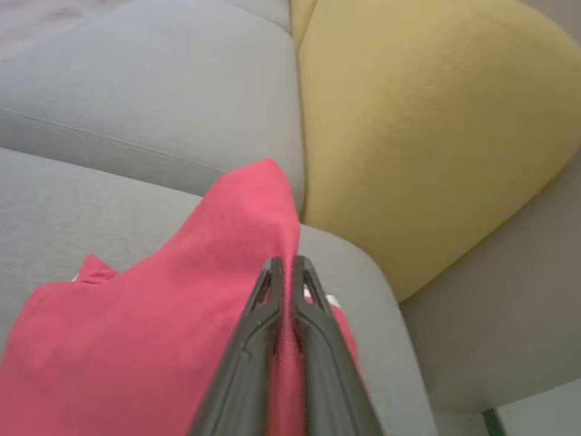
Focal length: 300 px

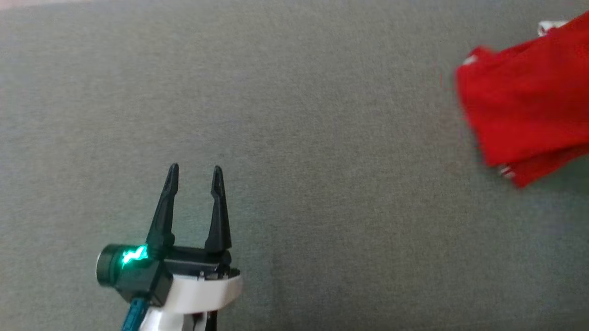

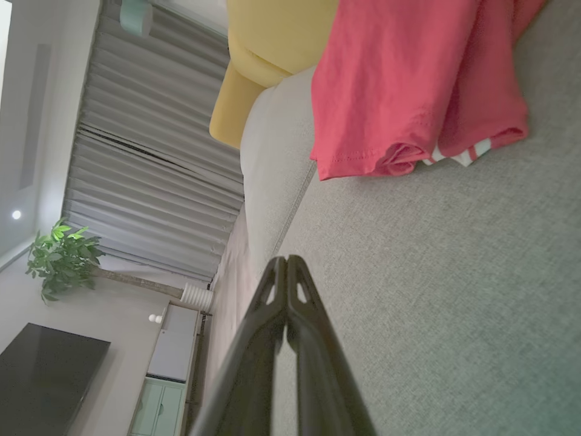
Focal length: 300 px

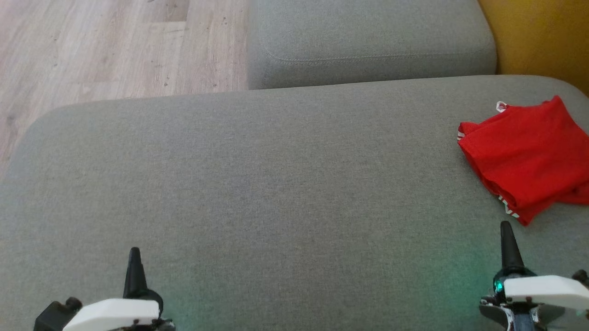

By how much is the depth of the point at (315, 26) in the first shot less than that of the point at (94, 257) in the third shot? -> 198.7 cm
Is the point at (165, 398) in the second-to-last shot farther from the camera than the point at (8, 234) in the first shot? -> yes
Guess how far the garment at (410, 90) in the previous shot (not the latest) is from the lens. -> about 17.2 cm
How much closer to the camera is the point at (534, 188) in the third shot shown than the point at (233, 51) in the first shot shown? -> 76.8 cm
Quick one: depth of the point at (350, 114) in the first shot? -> about 48.3 cm
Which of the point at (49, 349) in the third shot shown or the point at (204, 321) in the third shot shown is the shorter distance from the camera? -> the point at (49, 349) in the third shot shown
